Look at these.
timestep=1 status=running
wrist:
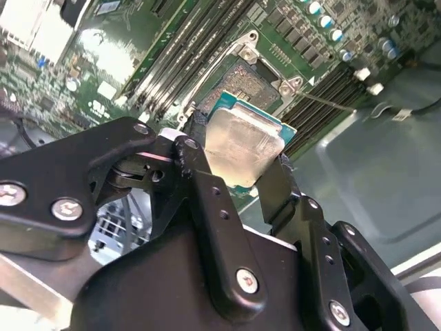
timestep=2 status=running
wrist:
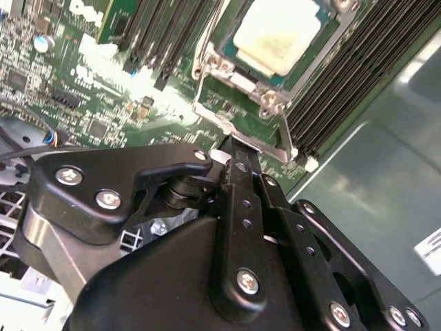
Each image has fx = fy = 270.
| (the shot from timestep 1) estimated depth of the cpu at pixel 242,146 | 14.3cm |
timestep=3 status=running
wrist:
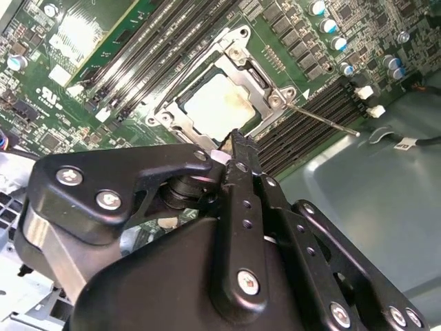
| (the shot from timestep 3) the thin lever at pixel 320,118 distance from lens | 21.5cm |
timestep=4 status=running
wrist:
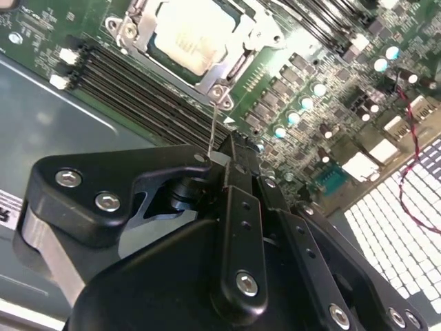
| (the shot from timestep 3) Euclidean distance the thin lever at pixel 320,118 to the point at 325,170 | 4.4cm |
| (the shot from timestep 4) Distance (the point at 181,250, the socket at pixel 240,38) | 14.9cm |
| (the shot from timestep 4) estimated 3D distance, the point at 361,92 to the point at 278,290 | 17.3cm |
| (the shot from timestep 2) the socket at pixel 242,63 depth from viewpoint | 17.6cm |
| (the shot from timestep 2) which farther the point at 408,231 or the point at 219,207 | the point at 408,231 |
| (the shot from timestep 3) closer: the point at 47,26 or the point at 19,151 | the point at 47,26 |
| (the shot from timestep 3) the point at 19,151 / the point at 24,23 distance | 9.8cm |
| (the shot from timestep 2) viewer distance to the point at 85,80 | 18.3cm |
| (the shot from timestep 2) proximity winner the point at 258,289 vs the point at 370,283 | the point at 258,289 |
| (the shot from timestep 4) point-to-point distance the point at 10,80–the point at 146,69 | 9.5cm |
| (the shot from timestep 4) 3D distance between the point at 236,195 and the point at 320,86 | 13.0cm |
